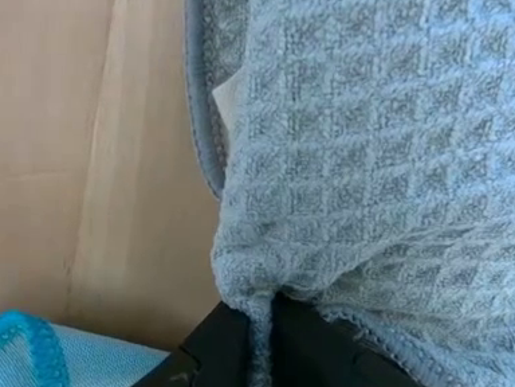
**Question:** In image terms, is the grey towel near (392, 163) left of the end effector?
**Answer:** nope

